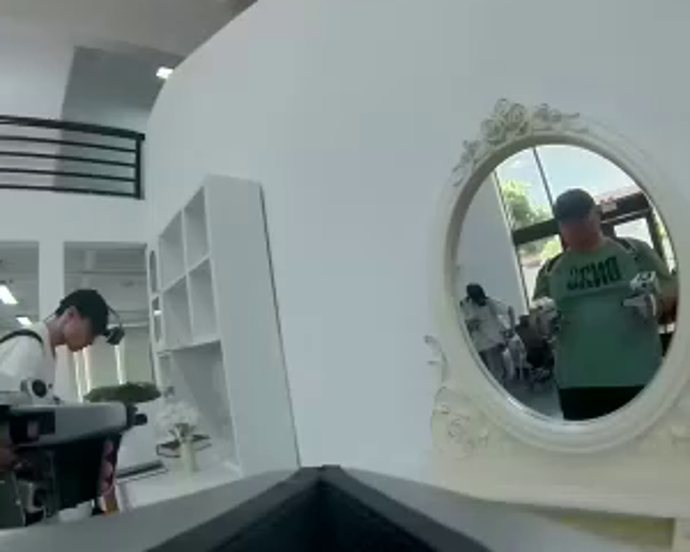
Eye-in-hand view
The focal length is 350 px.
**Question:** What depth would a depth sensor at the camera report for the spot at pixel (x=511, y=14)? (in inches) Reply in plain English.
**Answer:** 26.0 inches.

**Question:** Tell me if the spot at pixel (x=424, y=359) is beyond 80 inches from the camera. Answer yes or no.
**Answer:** No

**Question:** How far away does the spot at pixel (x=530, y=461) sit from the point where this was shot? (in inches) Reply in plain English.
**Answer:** Somewhere near 24.5 inches.

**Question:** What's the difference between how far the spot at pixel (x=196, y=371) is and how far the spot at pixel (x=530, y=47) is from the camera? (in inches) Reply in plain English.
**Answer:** The gap is 33.4 inches.

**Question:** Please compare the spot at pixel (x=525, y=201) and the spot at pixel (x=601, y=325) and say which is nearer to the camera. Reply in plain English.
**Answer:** The spot at pixel (x=601, y=325) is closer.

